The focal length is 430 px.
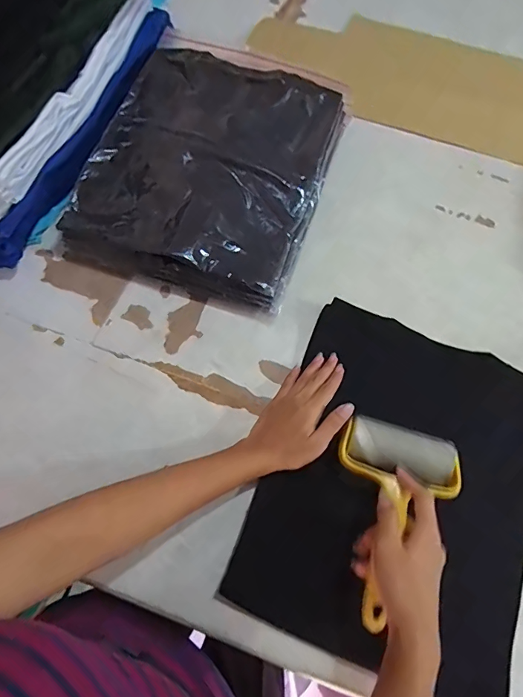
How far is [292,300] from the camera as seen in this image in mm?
545

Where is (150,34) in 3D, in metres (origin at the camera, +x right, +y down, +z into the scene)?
(-0.185, -0.523, 0.713)

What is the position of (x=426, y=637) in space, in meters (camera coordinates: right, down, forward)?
(0.121, 0.212, 0.314)

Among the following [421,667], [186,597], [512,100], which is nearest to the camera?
[421,667]

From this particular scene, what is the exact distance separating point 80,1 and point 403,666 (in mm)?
793

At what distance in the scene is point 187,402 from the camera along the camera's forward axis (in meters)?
0.477

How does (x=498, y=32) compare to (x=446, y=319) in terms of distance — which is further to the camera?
(x=498, y=32)

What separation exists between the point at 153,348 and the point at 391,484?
0.302 meters

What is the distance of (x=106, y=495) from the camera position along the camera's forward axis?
341 mm

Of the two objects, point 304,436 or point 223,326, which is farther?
point 223,326

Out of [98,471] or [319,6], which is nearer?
[98,471]

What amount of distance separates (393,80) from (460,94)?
4.41 inches

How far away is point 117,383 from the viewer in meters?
0.489

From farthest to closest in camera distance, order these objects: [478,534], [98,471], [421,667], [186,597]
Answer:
[478,534] > [98,471] > [186,597] > [421,667]

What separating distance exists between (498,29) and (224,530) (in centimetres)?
106.6

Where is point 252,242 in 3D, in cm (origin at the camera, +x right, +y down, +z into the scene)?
(-1.1, -13.1, 53.0)

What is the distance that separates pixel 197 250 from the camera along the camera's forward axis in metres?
0.511

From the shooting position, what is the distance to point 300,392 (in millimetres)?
463

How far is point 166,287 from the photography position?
1.796 feet

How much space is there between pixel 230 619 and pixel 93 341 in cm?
33.1

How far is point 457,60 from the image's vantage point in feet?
2.203

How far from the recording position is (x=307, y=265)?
56.7 centimetres

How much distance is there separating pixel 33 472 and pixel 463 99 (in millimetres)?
808
